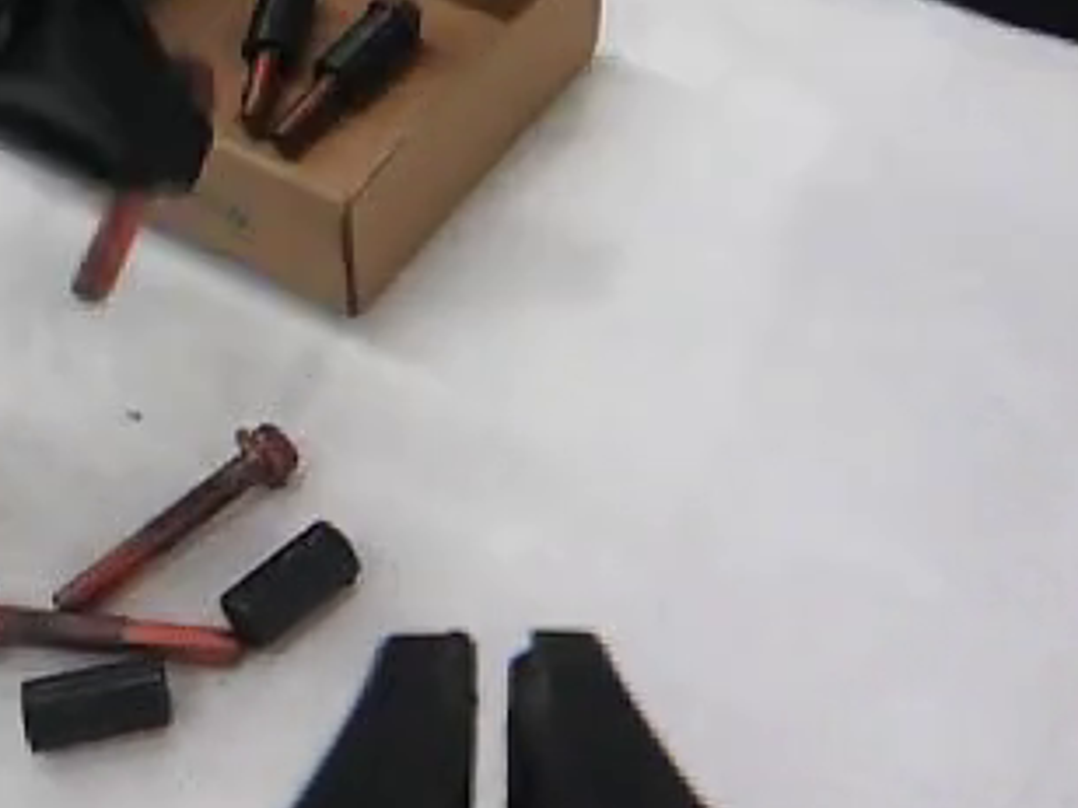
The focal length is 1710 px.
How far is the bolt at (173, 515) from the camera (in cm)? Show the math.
True size ~ 7.0 cm
Opposite edges: (56, 592), (288, 441)
Apparent size = sqrt((288 - 56)**2 + (592 - 441)**2) = 277 px
Distance = focal length * true size / apparent size = 1710 * 7.0 / 277 = 43.2 cm
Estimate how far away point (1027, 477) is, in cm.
46.7
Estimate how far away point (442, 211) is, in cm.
52.2
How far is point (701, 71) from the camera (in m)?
0.570
